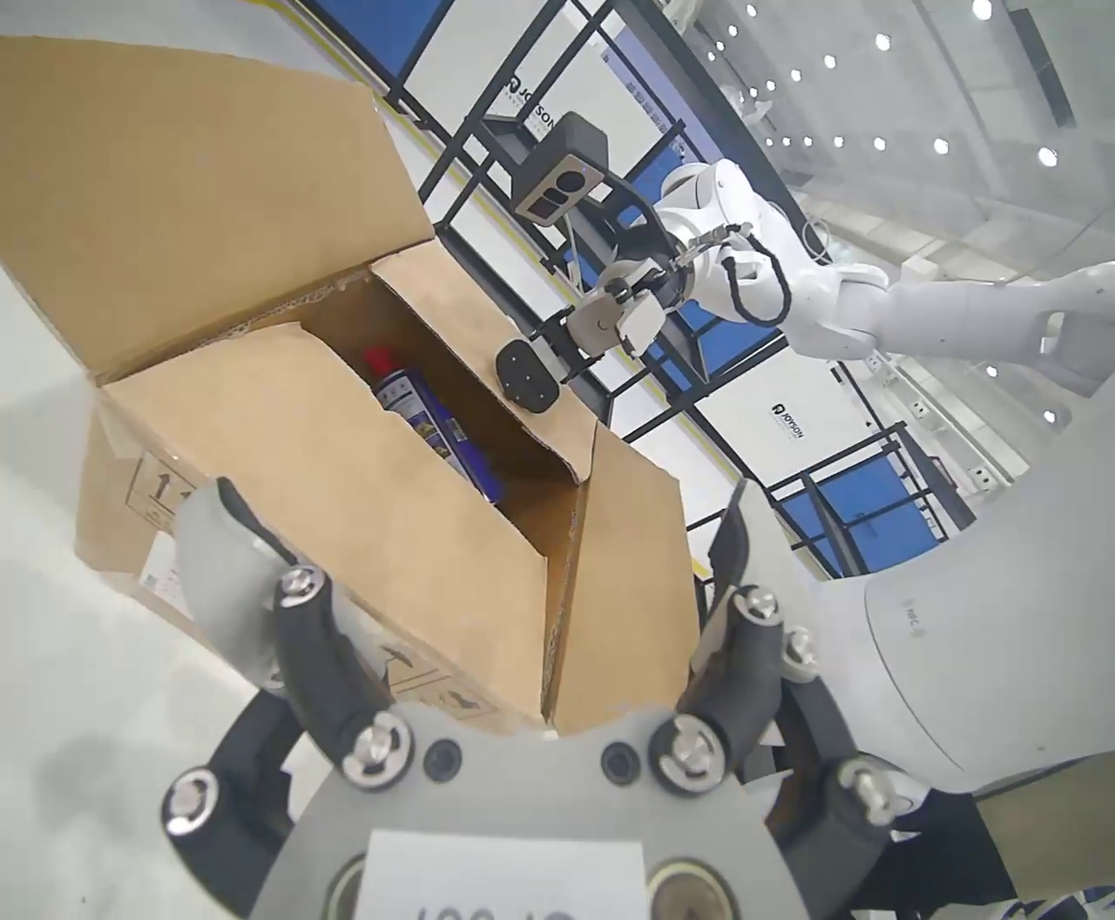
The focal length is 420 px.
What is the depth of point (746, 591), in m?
0.085
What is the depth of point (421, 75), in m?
2.306
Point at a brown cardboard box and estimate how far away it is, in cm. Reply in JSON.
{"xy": [219, 228], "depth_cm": 18.2}
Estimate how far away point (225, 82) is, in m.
0.191
